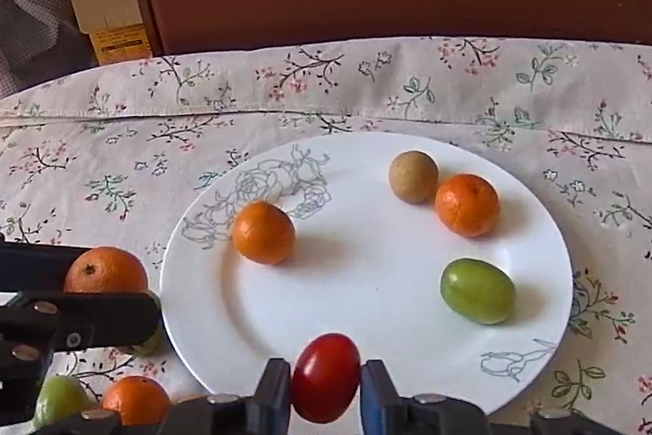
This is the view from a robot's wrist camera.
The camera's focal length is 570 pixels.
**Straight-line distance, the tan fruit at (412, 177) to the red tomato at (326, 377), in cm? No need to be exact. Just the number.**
19

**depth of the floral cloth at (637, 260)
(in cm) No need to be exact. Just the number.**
28

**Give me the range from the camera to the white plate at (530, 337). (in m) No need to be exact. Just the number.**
0.24

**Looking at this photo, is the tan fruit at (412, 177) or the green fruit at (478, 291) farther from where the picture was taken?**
tan fruit

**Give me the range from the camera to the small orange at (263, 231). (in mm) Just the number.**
277

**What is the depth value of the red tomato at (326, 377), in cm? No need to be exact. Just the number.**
13

